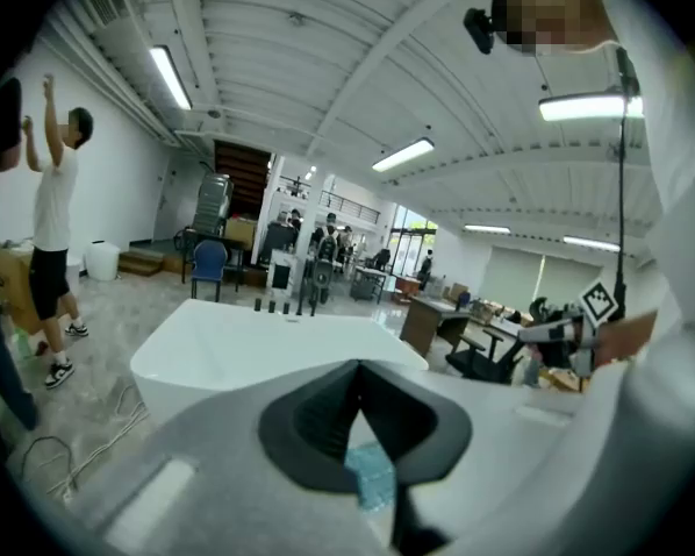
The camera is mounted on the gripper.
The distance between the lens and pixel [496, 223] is 364.9 centimeters.
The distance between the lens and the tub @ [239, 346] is 77.1 centimeters.
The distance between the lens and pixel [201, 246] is 201.0 centimeters.
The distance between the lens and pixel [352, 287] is 435.7 centimeters.
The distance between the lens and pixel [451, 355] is 142.6 centimeters.
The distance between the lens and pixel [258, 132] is 251.2 centimeters.
